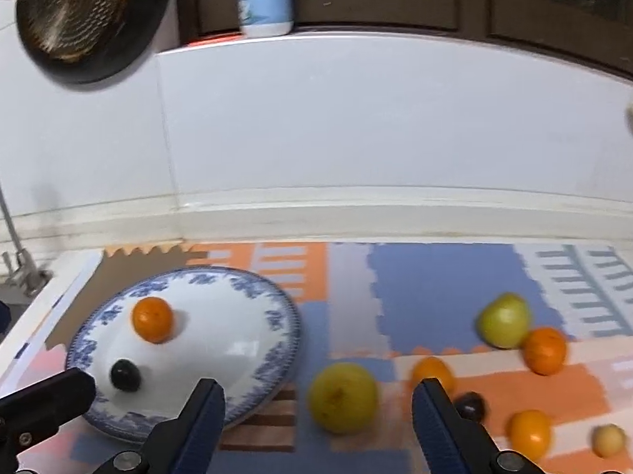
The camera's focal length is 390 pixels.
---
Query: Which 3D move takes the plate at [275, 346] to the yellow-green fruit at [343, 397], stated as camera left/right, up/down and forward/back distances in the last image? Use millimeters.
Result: 50 millimetres to the right / 18 millimetres down / 82 millimetres back
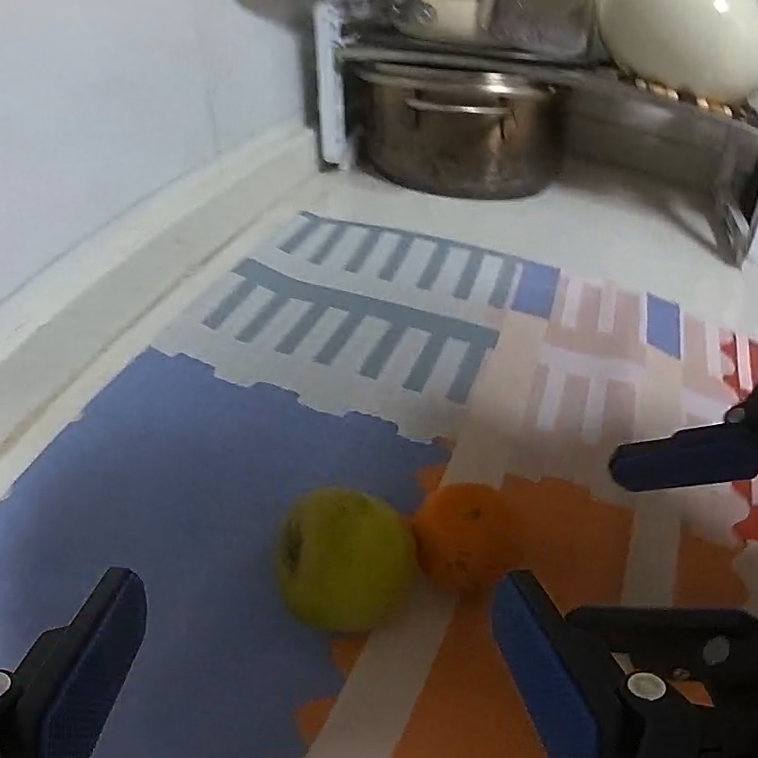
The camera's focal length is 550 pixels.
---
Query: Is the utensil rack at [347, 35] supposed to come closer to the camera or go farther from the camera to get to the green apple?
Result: closer
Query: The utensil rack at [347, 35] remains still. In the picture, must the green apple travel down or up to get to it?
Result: up
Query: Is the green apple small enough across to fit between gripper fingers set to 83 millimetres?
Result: yes
